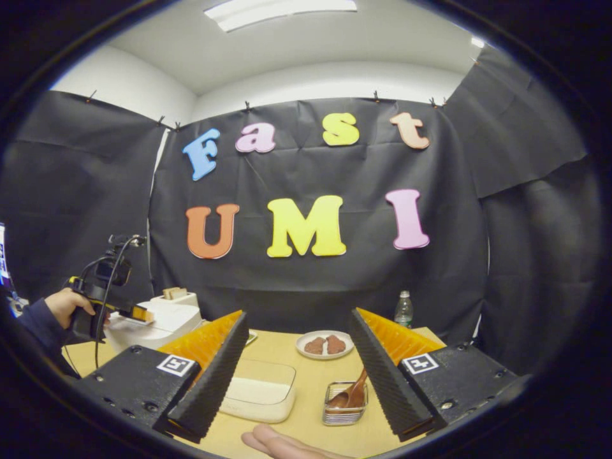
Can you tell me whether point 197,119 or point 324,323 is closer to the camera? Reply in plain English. Point 324,323.
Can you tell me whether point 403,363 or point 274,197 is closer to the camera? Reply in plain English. Point 403,363.
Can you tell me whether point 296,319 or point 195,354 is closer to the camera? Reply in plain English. Point 195,354.
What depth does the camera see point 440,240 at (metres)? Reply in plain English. It's roughly 0.833 metres from the lens.
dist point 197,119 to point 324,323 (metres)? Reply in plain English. Roughly 1.980 metres in a straight line.
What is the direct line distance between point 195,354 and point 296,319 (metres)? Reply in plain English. Straight line: 0.886 metres.
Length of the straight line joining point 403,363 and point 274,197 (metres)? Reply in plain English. Just about 1.006 metres.
